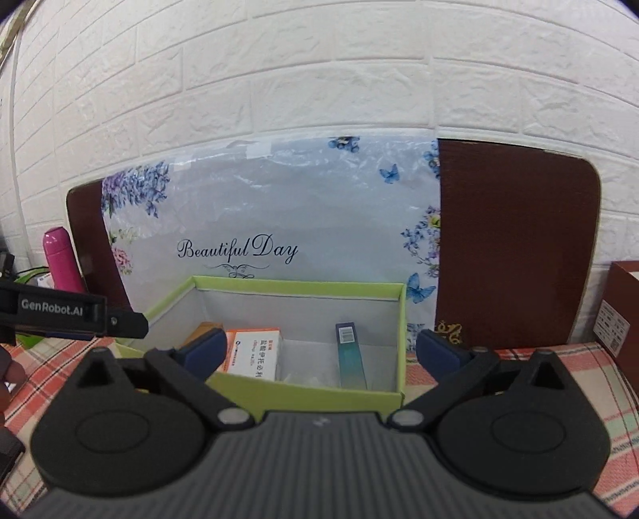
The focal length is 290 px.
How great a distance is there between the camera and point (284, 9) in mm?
244

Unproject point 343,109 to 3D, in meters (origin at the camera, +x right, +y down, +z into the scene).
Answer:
(0.025, -0.154, 0.279)

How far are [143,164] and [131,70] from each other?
156 mm

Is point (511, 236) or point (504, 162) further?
point (511, 236)

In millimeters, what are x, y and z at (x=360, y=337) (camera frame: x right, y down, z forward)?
(47, 93, 338)

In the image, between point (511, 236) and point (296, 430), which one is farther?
point (511, 236)

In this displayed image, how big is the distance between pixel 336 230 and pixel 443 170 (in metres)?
0.125

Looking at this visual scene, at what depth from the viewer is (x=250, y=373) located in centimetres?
27.5

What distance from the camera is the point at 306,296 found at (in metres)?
0.334

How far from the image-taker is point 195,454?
4.2 cm

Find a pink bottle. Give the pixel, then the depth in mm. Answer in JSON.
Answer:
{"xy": [64, 260], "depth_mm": 387}

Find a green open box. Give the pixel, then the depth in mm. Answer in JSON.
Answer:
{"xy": [304, 393], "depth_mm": 186}

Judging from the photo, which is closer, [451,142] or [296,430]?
[296,430]

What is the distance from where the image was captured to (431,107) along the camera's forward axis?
0.845 feet

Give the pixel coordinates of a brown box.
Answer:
(623, 311)

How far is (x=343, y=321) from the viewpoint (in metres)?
0.336

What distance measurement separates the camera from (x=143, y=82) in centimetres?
31.1

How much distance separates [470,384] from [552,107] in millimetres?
328

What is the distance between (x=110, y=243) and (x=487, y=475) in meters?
0.512

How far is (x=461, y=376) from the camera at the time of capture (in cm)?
7.2

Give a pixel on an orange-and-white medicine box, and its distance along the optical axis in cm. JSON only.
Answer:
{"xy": [256, 351], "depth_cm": 30.0}

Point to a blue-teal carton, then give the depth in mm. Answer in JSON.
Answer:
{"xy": [350, 355], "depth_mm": 277}
